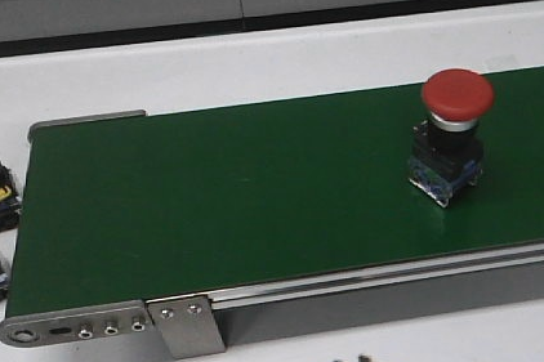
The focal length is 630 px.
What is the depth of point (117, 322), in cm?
36.2
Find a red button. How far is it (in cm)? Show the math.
Position in the image: (458, 94)
Opposite edges: (422, 95), (494, 95)
Apparent size = 494 − 422 = 72 px
Physical size ≈ 3.9 cm
Distance from the camera = focal length × physical size / apparent size = 630 × 3.9 / 72 = 34.1 cm
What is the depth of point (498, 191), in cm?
40.2
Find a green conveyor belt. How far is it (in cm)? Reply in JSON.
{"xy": [146, 208], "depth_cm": 39.5}
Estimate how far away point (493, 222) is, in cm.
38.8
